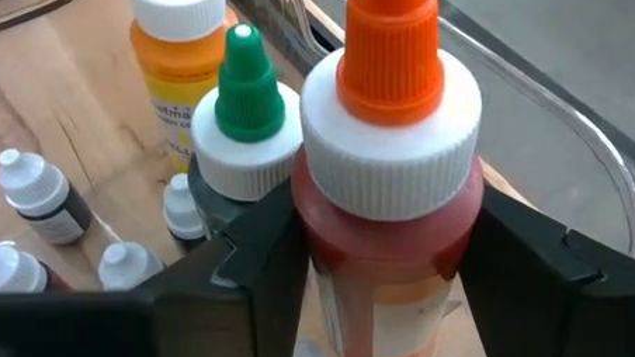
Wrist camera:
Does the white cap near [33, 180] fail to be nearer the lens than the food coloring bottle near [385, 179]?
yes

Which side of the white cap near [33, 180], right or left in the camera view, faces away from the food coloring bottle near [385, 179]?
left

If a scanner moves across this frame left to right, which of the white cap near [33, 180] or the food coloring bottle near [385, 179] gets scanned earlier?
the white cap

